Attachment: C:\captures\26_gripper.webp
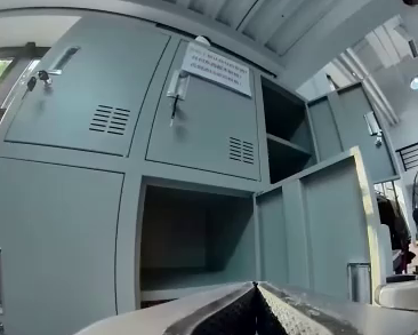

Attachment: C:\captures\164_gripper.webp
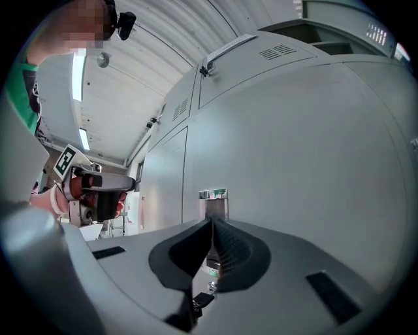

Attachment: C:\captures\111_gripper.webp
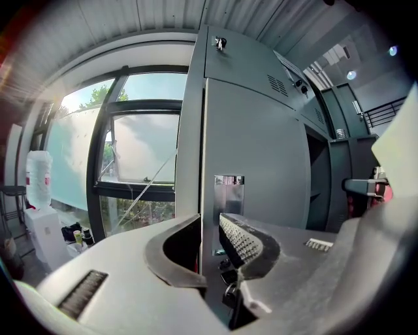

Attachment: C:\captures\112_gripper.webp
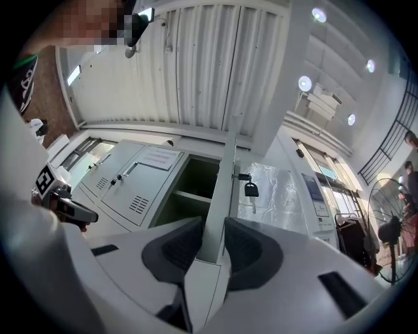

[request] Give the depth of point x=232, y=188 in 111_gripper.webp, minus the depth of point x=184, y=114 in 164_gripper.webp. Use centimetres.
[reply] -10
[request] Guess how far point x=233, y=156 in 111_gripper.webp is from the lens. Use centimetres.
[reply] 14
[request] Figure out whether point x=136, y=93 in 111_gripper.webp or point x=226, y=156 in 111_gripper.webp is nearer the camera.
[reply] point x=226, y=156 in 111_gripper.webp
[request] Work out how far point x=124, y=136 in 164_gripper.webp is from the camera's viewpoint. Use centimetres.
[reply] 223
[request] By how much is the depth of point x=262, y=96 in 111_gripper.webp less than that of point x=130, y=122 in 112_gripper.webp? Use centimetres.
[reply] 143
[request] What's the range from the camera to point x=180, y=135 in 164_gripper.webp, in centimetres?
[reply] 22
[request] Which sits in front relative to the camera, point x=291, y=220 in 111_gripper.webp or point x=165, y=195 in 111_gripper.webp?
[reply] point x=291, y=220 in 111_gripper.webp
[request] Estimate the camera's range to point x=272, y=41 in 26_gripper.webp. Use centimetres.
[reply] 140
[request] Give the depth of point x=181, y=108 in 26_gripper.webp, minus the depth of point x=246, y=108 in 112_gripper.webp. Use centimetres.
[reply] -81
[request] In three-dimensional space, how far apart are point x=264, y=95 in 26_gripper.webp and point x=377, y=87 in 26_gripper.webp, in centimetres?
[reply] 537
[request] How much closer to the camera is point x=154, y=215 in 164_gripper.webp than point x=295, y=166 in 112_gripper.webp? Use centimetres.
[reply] 109
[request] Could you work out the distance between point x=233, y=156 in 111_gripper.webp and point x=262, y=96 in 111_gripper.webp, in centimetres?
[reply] 17
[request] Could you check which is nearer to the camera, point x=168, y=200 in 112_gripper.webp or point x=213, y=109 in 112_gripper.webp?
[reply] point x=168, y=200 in 112_gripper.webp
